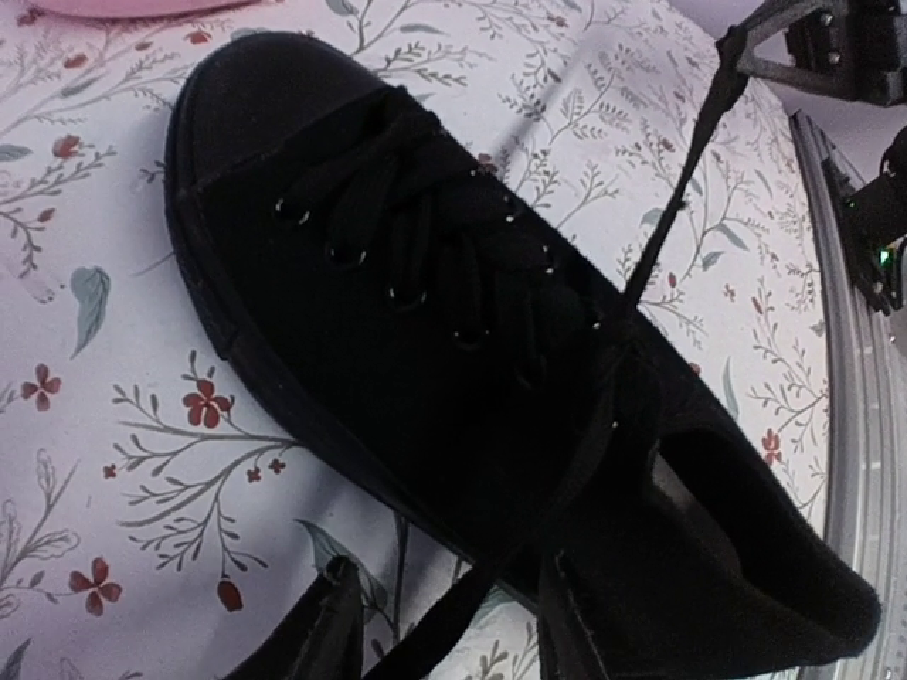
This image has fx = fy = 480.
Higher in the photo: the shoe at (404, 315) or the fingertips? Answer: the shoe at (404, 315)
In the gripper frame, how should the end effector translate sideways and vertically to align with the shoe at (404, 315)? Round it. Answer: left: 1 centimetre, up: 5 centimetres
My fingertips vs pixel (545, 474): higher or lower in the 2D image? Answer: lower
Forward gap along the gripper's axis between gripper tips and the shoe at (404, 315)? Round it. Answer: 3 centimetres
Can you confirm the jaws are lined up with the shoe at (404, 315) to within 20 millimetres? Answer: no
